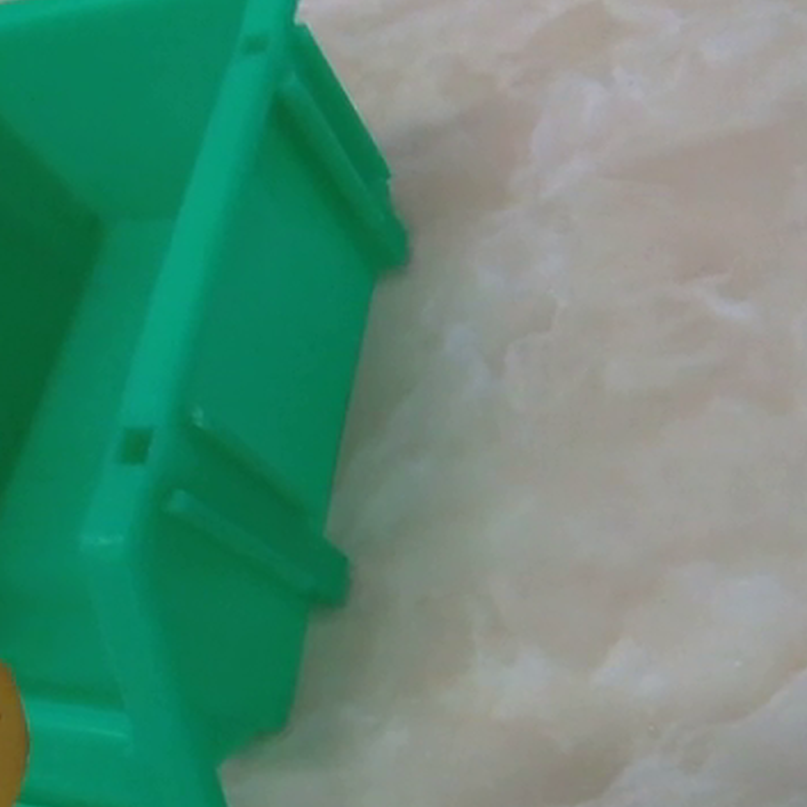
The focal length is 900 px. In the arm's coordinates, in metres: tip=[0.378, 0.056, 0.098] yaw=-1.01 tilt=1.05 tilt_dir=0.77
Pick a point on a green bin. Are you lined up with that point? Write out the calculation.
Green bin: pixel (74, 428)
Where the gripper would land if it went straight down: (629, 803)
Error right in the image ~ -0.143 m
Error up in the image ~ 0.100 m
Image right, in the arm's axes = (cos(yaw), sin(yaw)) = (cos(-1.01), sin(-1.01)) = (0.532, -0.847)
Image up, in the arm's axes = (-sin(yaw), cos(yaw)) = (0.847, 0.532)
Move = error right * image right + error up * image up = -0.143 * (0.532, -0.847) + 0.100 * (0.847, 0.532) = (0.009, 0.174) m
New position = tip + move = (0.378, 0.056) + (0.009, 0.174) = (0.387, 0.230) m
Length of the move = sqrt(0.009**2 + 0.174**2) = 0.174 m
Lined up (within 0.02 m)? 0.174 >= 0.02, so no
